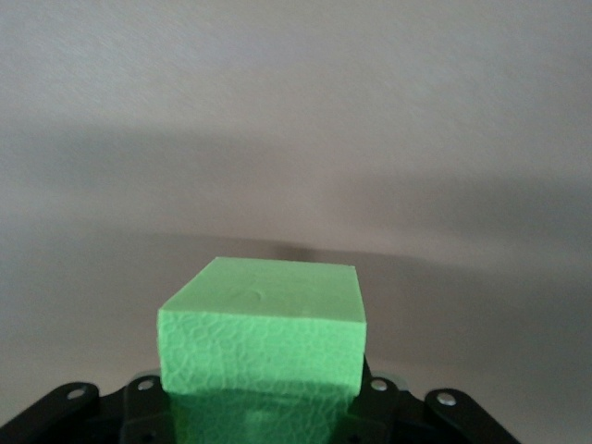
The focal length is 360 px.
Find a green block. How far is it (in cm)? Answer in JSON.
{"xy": [262, 338], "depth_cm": 10.9}
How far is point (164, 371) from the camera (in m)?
0.109
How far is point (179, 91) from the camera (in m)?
0.184
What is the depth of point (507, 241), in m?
0.196
